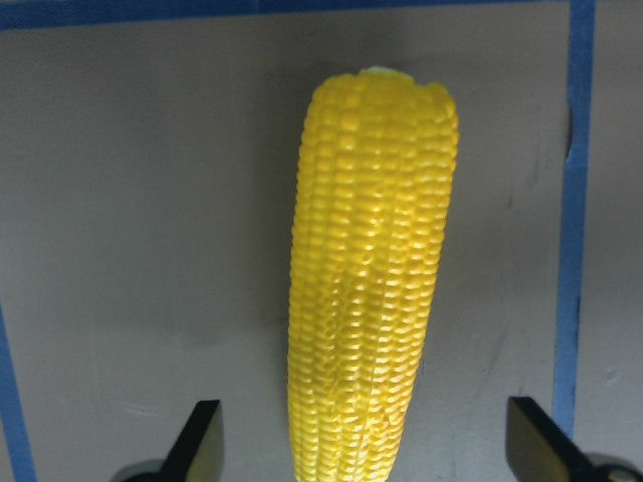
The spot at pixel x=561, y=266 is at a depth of 8 in.
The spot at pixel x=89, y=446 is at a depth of 8 in.
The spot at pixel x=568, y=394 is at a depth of 8 in.
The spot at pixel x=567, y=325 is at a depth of 8 in.
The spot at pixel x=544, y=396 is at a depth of 8 in.
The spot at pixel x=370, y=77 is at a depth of 6 in.
